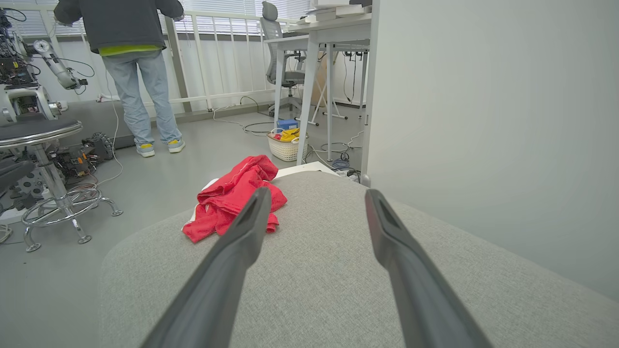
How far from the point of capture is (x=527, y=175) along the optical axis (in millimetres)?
469

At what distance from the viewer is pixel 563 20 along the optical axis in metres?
0.360

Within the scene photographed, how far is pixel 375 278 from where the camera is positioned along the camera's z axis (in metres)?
0.301

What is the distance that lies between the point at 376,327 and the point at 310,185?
345mm

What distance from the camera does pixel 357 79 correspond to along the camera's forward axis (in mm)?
2614

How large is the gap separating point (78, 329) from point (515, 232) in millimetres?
1186

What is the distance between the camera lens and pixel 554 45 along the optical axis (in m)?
0.381

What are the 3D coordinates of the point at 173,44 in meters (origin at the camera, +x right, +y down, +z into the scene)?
(-1.431, -1.365, 2.467)

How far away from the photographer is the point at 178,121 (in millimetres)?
2763

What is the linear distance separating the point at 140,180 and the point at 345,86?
2213 millimetres

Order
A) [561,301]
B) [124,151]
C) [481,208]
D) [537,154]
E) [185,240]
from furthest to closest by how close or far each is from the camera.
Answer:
1. [124,151]
2. [481,208]
3. [537,154]
4. [185,240]
5. [561,301]

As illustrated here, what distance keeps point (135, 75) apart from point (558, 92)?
6.737 ft

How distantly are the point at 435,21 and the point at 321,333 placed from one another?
2.103 ft

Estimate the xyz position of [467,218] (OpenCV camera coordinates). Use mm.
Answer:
(404, 117, 595)

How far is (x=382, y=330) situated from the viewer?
242 mm

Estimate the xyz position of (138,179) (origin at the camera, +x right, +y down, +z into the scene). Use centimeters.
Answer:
(-109.6, 4.3, 150.6)

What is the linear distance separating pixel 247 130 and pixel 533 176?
2.322m

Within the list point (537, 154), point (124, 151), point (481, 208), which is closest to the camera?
point (537, 154)

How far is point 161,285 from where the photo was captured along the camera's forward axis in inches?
12.67

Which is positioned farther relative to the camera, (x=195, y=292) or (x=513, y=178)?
(x=513, y=178)

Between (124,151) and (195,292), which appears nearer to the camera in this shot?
(195,292)

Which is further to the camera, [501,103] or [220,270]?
[501,103]

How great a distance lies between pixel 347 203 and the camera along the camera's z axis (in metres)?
0.471
